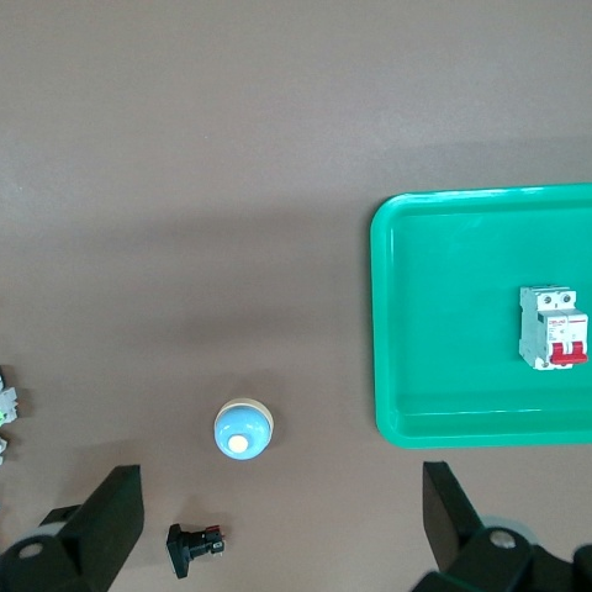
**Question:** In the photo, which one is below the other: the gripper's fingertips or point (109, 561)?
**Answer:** Point (109, 561).

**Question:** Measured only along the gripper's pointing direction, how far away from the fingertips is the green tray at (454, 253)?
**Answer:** 0.323 m.

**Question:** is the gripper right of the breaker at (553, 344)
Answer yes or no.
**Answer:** No.

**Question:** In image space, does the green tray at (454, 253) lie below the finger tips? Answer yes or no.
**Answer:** No.

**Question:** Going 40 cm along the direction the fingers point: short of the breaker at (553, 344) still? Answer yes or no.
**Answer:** No.

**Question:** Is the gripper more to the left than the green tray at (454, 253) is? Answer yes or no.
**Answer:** Yes.

